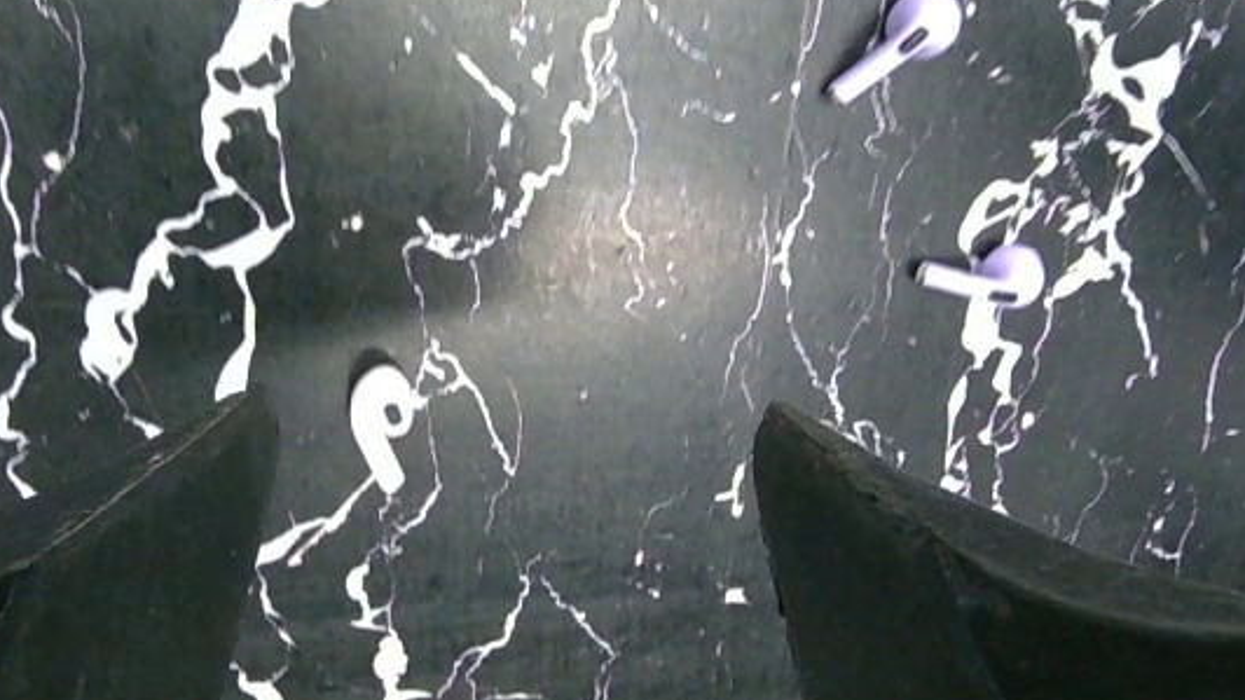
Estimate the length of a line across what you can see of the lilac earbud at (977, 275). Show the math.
Physical span ≈ 3.4 cm
Endpoints: (916, 275), (1044, 275)
Span in the image = 1044 - 916 = 128 px
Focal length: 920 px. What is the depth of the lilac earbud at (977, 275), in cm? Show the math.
Distance from the camera = focal length * physical span / span in the image = 920 * 3.4 / 128 = 24.4 cm
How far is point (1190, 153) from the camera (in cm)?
24.6
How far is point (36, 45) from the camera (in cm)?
17.6
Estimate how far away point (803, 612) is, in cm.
11.9
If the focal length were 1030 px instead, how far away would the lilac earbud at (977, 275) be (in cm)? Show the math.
Distance from the camera = focal length * physical span / span in the image = 1030 * 3.4 / 128 = 27.4 cm
